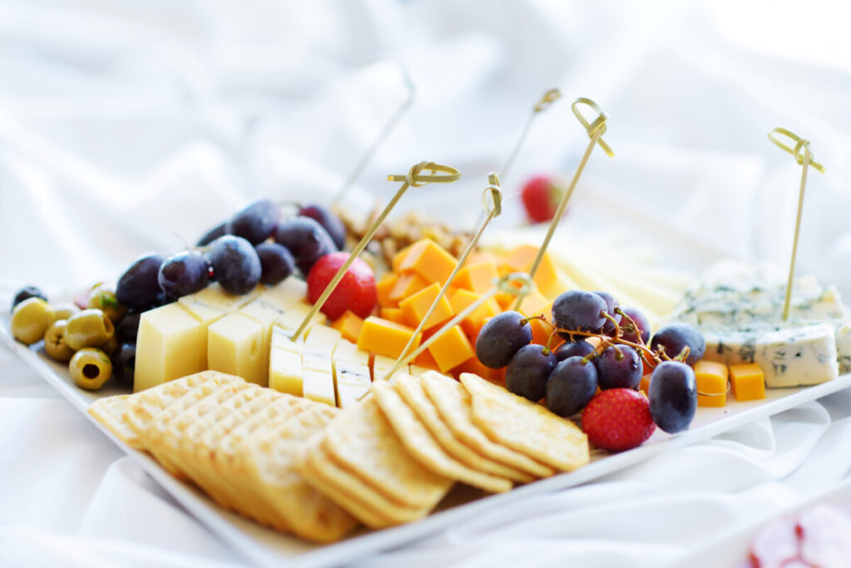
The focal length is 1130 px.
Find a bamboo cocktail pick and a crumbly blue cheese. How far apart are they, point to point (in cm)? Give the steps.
Bamboo cocktail pick: at (594, 141), depth ≈ 39.1 cm
Crumbly blue cheese: at (780, 353), depth ≈ 40.9 cm
Difference across the image ≈ 10.2 cm
Depth difference = 40.9 − 39.1 = 1.8 cm
Distance = √(difference across the image² + depth difference²) = √(10.2² + 1.8²) = 10.4 cm
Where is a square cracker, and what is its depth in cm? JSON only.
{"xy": [447, 435], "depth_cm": 34.4}
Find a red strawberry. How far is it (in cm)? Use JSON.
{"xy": [617, 419], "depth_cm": 36.9}
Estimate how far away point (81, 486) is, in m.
0.38
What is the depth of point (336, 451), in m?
0.33
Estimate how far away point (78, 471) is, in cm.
38.2
